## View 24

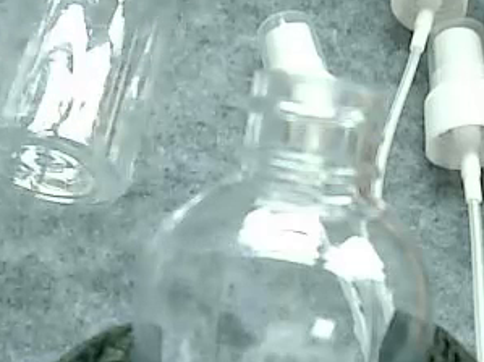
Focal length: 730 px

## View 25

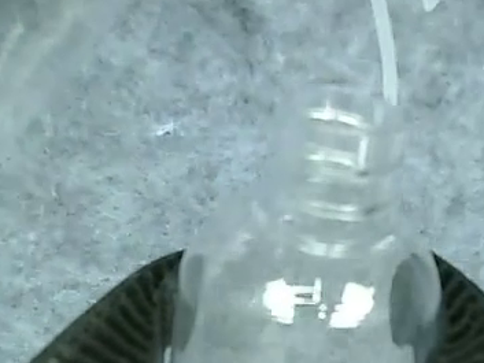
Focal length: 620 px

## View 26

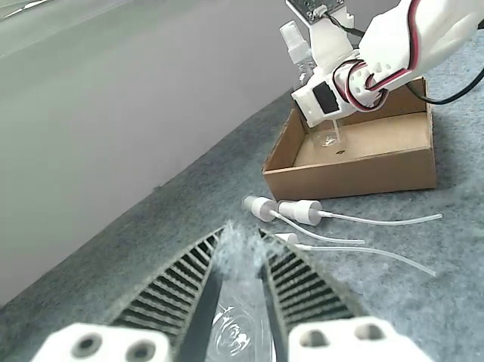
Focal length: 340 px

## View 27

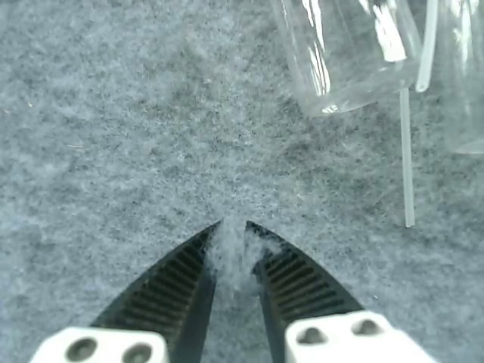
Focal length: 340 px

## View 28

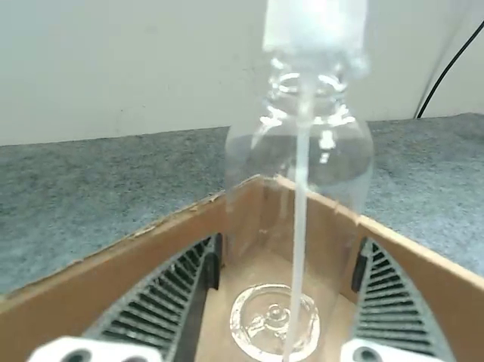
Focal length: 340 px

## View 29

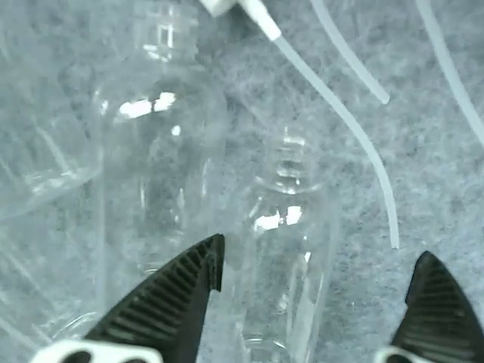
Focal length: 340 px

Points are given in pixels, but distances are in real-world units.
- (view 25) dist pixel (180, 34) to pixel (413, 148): 65 mm.
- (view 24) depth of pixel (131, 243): 198 mm.
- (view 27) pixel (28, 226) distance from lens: 140 mm.
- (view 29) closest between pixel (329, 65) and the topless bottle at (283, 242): Pixel (329, 65).
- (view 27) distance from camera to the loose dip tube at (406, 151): 136 mm.
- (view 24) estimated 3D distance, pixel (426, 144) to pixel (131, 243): 87 mm.
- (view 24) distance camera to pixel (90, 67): 224 mm.
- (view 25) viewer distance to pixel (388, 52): 143 mm.
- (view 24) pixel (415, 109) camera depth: 221 mm.
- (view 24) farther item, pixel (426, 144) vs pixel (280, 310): Pixel (426, 144).
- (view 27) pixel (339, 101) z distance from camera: 138 mm.
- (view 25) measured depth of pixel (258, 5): 140 mm.
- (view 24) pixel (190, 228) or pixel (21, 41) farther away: Pixel (21, 41).
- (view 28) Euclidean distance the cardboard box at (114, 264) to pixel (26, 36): 211 mm.
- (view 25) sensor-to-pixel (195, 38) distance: 146 mm.
